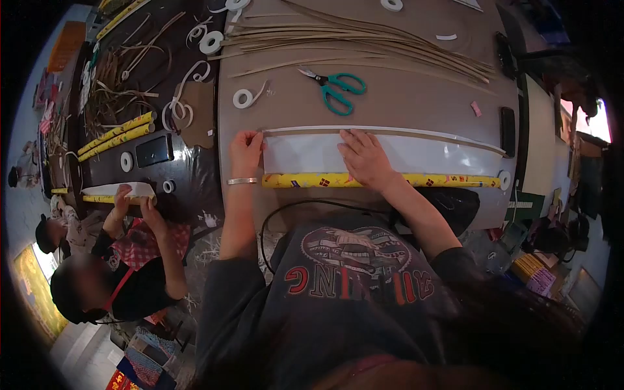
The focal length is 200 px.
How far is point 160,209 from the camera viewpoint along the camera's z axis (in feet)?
2.024

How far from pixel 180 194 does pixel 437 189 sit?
2.313ft

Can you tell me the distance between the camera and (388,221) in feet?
1.517

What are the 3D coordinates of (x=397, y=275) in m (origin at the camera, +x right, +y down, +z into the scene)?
(0.105, 0.098, 0.217)

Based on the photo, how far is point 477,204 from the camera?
424mm

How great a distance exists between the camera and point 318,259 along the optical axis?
9.41 inches

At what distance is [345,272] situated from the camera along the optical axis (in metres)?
0.222

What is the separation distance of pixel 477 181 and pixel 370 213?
34.0 cm

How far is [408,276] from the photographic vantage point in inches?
8.23

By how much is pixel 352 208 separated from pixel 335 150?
0.141m

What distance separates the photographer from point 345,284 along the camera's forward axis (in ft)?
0.694

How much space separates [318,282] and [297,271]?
1.13 inches

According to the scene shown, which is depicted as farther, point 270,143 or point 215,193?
point 215,193

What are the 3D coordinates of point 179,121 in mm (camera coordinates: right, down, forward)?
(-354, -199, 424)

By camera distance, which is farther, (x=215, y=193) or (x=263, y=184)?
(x=215, y=193)

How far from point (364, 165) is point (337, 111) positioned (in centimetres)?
13.3

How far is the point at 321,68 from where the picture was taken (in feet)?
1.248

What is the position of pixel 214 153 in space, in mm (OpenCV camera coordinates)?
(-246, -108, 455)

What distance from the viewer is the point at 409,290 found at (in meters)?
0.196

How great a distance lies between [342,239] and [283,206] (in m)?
0.220
